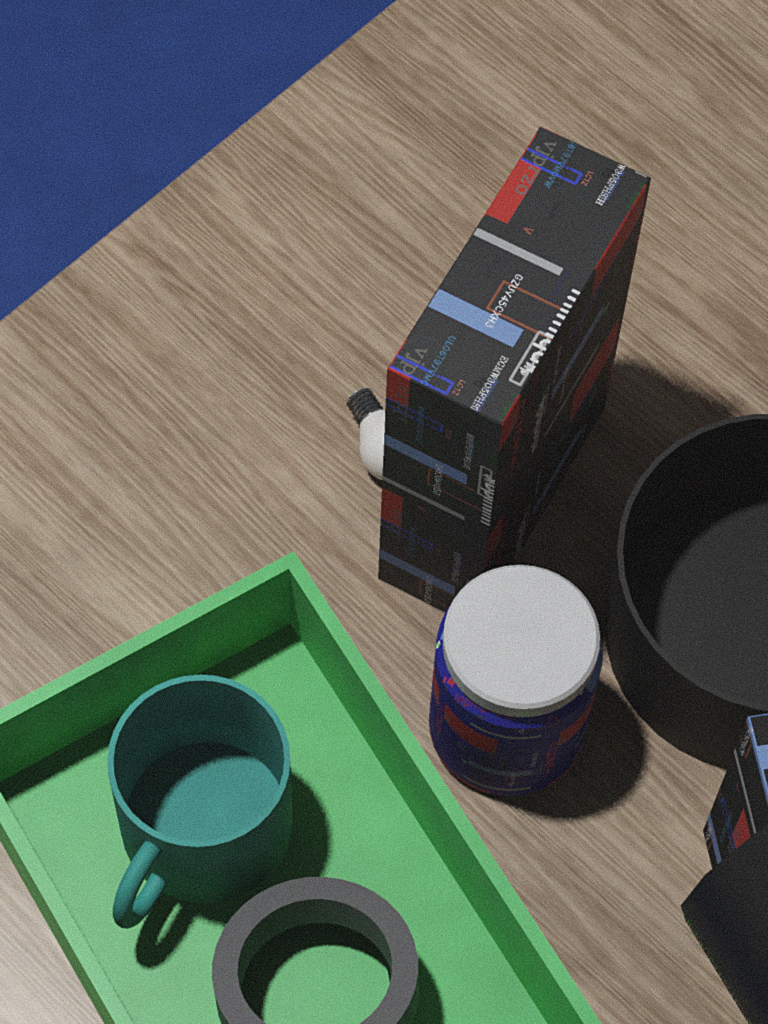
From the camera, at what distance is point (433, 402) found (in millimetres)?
1235

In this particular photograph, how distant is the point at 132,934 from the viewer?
135.2cm

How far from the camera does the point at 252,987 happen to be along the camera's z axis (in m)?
1.341

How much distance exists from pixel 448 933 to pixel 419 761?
3.94 inches

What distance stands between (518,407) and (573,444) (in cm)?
21.7

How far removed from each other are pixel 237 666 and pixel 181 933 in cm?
15.1

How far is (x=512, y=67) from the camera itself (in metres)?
1.596

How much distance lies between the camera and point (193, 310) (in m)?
1.517

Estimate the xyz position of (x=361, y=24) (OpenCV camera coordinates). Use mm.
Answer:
(-20, -440, 2371)

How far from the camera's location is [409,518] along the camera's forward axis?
4.455 ft

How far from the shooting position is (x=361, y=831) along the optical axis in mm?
1378

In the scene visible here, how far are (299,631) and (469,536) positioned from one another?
0.130m

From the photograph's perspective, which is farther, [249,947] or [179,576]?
[179,576]

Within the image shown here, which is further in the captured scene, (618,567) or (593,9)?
(593,9)

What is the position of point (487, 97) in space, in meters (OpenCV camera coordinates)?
(0.063, -0.250, 1.586)

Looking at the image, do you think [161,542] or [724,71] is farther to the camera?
[724,71]

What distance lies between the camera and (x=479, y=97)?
1.586 meters
